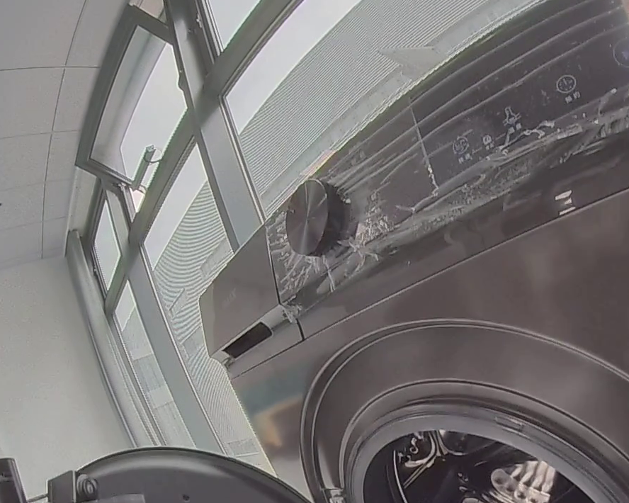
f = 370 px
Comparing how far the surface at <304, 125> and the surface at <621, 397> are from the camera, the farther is the surface at <304, 125>.
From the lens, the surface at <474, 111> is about 19.8 centimeters away.
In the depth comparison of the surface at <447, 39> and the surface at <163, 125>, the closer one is the surface at <447, 39>.
